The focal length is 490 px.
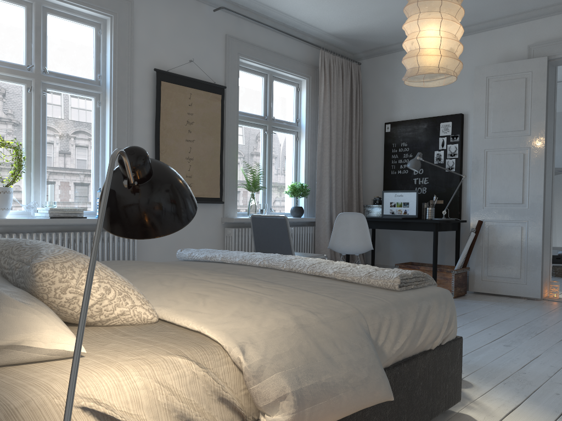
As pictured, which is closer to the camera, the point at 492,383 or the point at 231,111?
the point at 492,383

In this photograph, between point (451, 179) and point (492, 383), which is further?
point (451, 179)

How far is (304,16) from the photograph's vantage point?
4.97 m

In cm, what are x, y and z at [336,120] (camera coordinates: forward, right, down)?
(561, 64, -114)

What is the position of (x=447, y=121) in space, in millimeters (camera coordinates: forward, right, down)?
(5341, 1828, -1071)

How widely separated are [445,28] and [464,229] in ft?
10.1

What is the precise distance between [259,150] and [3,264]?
13.5 feet

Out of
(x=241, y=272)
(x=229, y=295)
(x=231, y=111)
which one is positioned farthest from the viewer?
(x=231, y=111)

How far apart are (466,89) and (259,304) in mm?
4656

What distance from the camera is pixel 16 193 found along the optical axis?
3510mm

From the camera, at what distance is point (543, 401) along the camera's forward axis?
86.1 inches

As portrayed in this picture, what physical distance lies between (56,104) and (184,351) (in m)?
3.22

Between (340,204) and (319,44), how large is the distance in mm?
1887

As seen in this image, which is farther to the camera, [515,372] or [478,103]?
[478,103]

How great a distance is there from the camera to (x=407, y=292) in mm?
1882

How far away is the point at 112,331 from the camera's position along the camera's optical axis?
1228 mm

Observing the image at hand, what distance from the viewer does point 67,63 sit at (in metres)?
3.75

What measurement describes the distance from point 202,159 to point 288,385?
3594 mm

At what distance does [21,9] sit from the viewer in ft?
11.5

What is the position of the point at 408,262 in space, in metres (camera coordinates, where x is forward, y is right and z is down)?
(5.35, 1.40, 0.47)

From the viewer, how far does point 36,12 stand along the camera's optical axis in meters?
3.53

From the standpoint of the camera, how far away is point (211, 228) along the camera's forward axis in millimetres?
4671

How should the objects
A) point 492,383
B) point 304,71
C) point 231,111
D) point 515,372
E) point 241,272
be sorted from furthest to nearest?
point 304,71 → point 231,111 → point 515,372 → point 492,383 → point 241,272
